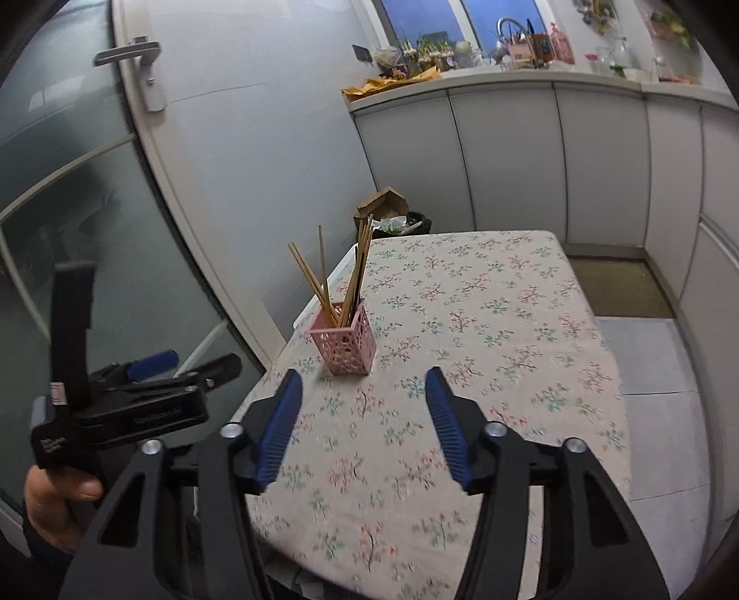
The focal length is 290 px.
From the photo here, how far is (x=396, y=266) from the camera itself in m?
0.695

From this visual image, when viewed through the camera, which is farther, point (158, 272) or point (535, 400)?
point (158, 272)

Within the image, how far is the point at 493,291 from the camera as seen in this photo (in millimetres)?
514

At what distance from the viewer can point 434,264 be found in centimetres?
64.7

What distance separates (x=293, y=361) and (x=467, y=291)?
36.3 cm

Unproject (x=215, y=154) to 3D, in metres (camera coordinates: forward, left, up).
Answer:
(0.527, 0.345, 0.352)

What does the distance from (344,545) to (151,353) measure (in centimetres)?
37.5

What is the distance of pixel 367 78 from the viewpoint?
1.066 metres

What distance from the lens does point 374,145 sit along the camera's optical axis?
1.044 metres

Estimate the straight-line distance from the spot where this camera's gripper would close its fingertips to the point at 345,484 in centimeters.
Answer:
25.6

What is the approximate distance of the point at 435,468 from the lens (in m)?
0.292

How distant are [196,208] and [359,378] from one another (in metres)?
0.387

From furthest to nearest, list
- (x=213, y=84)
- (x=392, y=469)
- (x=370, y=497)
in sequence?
(x=213, y=84), (x=392, y=469), (x=370, y=497)

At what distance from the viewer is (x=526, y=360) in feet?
1.215

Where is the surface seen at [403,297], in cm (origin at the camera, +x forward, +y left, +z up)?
(58.9, -8.1, 1.9)

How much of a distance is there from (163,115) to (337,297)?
1.715ft

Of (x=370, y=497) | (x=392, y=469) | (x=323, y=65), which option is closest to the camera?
(x=370, y=497)

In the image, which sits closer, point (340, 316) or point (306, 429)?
point (306, 429)

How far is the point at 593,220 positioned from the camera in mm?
820

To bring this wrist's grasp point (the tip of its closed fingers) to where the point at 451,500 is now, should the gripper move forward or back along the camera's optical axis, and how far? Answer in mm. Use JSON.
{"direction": "forward", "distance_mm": 123}

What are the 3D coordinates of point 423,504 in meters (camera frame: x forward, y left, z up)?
(0.258, -0.066, -0.222)

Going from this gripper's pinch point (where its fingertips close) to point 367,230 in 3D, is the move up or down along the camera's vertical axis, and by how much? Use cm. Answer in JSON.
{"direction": "up", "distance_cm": 15.0}

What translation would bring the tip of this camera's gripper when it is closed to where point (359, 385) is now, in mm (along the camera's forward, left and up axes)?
(310, 9, -88)

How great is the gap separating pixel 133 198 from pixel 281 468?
452mm

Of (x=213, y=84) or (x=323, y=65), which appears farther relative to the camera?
(x=323, y=65)

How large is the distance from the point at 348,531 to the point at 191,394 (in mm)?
250

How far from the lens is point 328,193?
2.948 ft
